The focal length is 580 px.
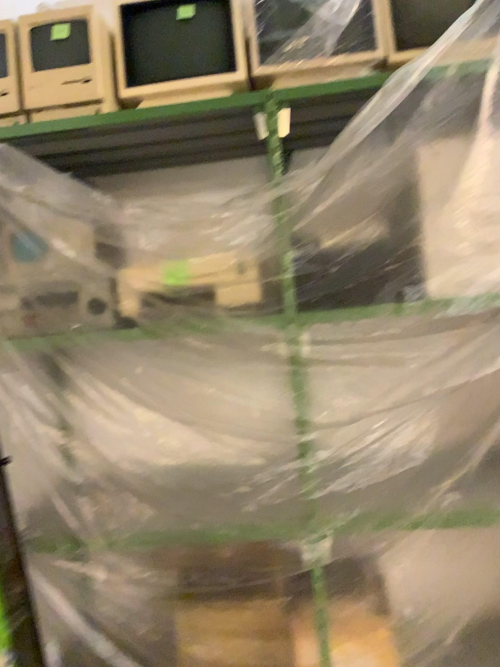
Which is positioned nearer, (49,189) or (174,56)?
(49,189)

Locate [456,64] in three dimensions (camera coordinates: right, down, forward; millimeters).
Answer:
(592, -768, 1642)

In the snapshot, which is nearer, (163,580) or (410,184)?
(410,184)

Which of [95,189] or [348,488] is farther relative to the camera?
[95,189]

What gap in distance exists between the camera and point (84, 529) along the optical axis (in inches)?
73.8

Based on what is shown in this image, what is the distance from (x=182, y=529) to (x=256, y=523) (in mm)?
238

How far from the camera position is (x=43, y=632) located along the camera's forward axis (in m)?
1.72

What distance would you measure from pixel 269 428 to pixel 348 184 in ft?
2.45

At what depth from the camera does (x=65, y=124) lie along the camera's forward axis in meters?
1.75

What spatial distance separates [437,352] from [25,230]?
1.30 meters

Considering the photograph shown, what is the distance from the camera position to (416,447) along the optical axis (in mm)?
1736

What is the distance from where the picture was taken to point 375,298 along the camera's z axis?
1642 millimetres

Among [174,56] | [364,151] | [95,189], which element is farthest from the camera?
[95,189]

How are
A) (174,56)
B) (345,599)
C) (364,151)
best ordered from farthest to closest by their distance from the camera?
(174,56), (345,599), (364,151)

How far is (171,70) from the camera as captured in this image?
6.09 feet

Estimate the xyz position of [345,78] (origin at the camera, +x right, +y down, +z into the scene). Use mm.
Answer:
(292, -780, 1757)

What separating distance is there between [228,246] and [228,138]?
78cm

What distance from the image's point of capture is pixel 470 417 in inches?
66.7

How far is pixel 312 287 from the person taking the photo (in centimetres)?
175

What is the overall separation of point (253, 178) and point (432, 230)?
34.7 inches

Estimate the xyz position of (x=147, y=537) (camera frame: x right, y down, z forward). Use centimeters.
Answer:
(-33, 65, 186)

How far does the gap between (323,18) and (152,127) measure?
74cm

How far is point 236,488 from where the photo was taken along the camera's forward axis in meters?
1.79
